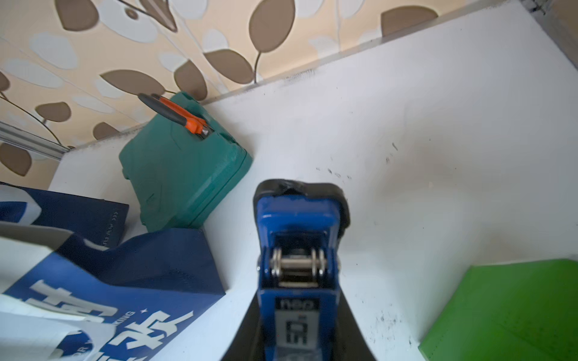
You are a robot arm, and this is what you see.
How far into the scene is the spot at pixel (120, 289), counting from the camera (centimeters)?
approximately 18.1 centimetres

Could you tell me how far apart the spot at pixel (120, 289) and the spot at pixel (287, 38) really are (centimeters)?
approximately 42.0 centimetres

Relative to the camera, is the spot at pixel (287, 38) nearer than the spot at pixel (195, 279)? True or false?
false

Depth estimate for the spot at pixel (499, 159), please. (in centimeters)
approximately 25.0 centimetres

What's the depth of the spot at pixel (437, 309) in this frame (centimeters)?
approximately 21.7 centimetres

